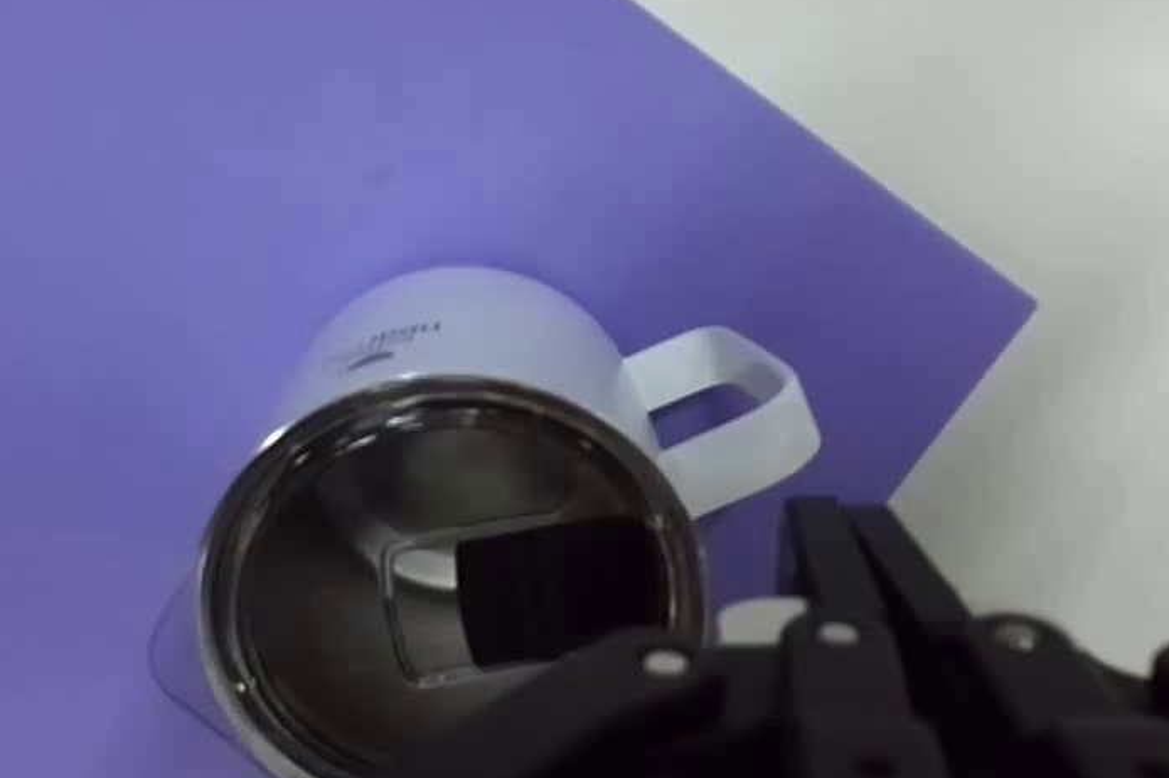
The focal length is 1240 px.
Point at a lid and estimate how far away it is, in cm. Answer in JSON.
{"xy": [435, 463], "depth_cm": 20.5}
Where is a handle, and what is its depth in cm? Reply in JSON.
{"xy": [726, 463], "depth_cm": 22.1}
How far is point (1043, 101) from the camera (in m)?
0.293
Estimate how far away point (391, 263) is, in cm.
28.9
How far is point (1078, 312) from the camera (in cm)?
30.9
